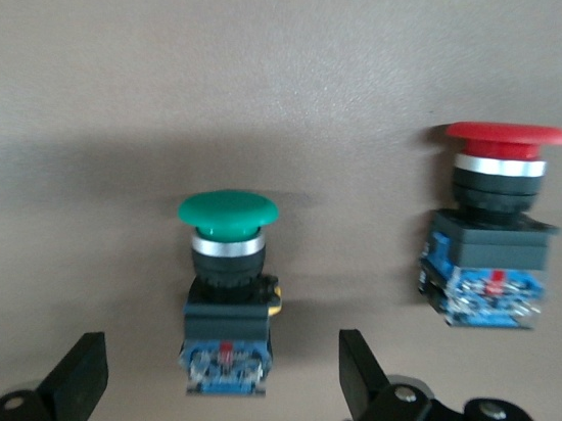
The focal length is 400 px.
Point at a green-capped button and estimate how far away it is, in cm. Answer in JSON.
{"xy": [227, 217], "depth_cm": 14.2}
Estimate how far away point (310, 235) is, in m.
0.171
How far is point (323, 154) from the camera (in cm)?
16.5
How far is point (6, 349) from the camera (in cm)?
18.2
